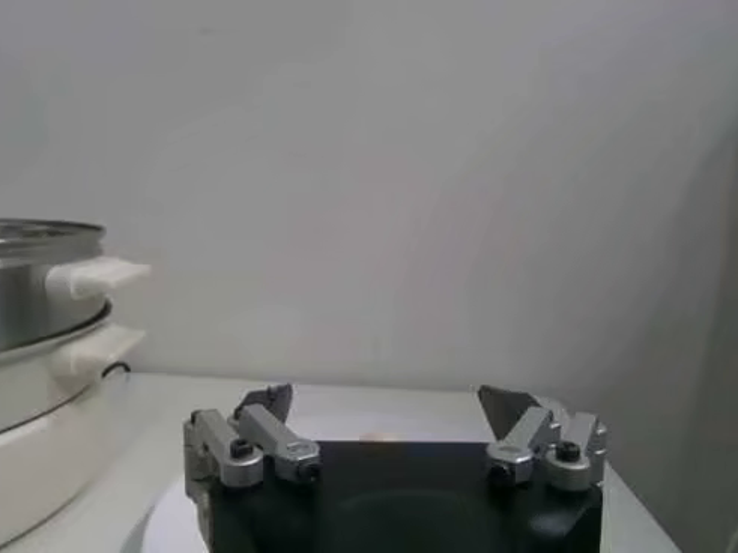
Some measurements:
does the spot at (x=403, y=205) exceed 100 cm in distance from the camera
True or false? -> False.
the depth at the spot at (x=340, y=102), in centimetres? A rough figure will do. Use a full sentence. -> The estimated depth of the spot at (x=340, y=102) from the camera is 62 cm.
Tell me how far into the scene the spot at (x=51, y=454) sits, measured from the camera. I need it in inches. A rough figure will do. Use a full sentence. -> Looking through the camera, the spot at (x=51, y=454) is about 15 in away.
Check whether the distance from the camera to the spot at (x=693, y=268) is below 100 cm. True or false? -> True.
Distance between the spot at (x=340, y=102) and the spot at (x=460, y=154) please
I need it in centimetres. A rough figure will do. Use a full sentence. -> The estimated distance from the spot at (x=460, y=154) to the spot at (x=340, y=102) is 16 cm.
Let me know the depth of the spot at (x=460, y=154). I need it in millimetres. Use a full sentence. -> The spot at (x=460, y=154) lies at roughly 624 mm from the camera.
